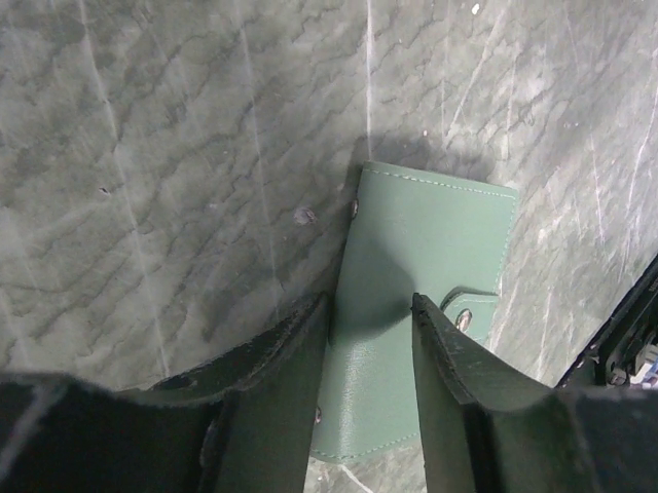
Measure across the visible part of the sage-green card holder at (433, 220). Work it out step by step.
Real size ≈ 10.4 cm
Opposite edges: (385, 449), (441, 175)
Apparent size = √((441 − 385)² + (449 − 175)²) = 280 px
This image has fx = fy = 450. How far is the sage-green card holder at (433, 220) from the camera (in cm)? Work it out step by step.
Distance from the camera = focal length × real size ÷ apparent size = 450 × 10.4 ÷ 280 = 16.7 cm
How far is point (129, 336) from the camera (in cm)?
11.5
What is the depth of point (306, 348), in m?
0.11
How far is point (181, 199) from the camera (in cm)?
11.4
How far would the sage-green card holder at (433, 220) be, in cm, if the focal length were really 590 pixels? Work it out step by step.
Distance from the camera = focal length × real size ÷ apparent size = 590 × 10.4 ÷ 280 = 21.9 cm
